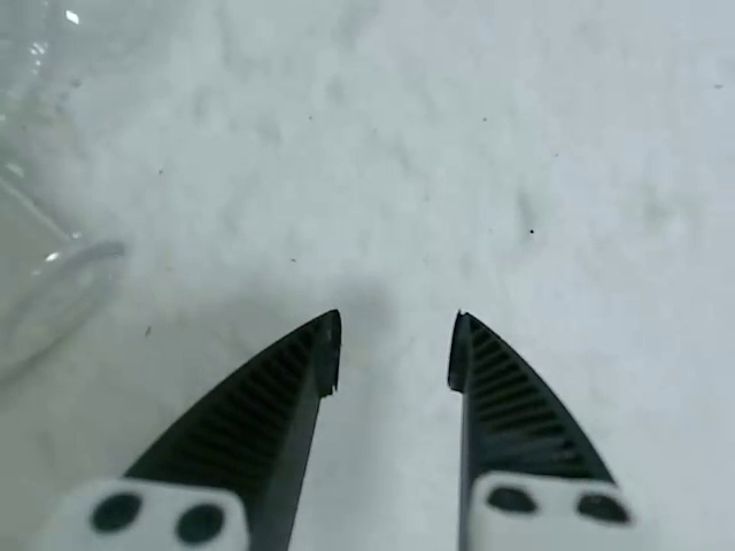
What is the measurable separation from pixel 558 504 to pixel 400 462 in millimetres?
73

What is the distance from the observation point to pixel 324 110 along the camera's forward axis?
0.494ft

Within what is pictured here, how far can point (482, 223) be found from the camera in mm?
154

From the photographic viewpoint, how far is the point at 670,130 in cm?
16.6

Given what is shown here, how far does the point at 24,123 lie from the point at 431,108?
112 millimetres

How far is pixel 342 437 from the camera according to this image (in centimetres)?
14.1

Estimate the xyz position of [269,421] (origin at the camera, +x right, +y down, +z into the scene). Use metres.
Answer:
(-0.021, 0.027, 0.095)

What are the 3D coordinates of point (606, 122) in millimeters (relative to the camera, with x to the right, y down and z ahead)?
(71, -48, 163)

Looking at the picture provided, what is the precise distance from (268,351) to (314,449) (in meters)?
0.04

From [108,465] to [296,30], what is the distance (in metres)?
0.13

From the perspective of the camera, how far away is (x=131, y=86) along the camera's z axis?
0.14 meters

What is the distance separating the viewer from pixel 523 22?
0.16 m

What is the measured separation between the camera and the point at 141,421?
0.440ft

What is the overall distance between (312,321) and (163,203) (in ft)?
0.18

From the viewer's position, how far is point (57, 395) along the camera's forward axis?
0.13 meters

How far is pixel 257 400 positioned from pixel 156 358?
50 millimetres

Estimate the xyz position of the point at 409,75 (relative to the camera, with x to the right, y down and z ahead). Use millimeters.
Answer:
(8, -60, 156)

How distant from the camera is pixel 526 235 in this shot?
0.15 m
